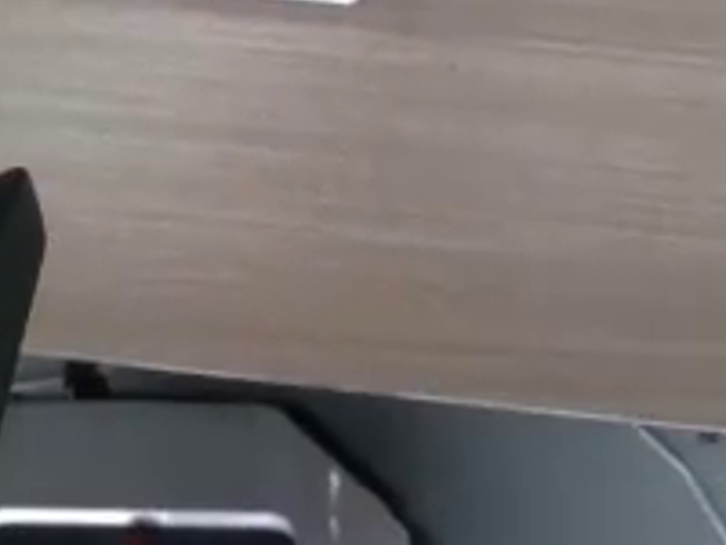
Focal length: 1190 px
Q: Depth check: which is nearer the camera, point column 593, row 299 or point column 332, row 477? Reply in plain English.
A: Closer: point column 593, row 299
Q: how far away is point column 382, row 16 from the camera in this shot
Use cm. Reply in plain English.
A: Somewhere near 45.7cm.
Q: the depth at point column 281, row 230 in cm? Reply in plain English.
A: 45.2cm or so.
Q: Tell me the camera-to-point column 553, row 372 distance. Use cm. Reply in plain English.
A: 43.2cm.
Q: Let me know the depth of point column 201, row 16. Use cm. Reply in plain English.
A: It's 46.8cm away.
